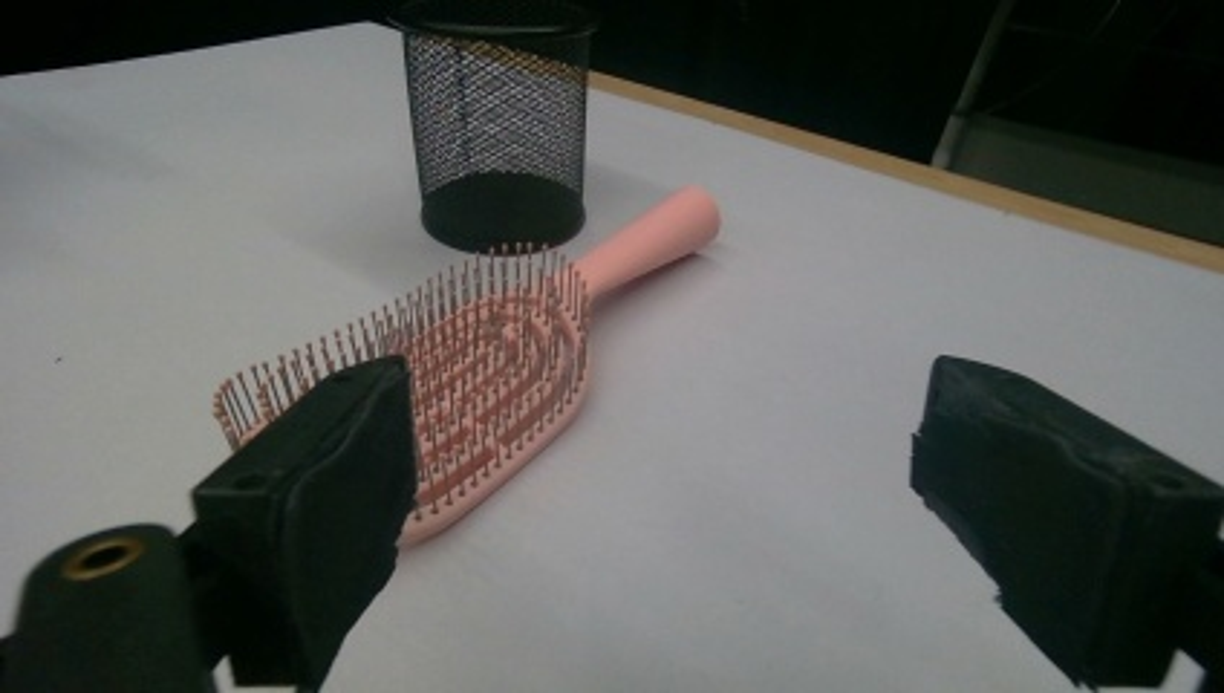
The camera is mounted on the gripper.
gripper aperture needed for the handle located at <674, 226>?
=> ~0.023 metres
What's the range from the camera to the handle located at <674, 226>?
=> ~0.282 metres
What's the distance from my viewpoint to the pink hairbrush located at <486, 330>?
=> ~0.236 metres
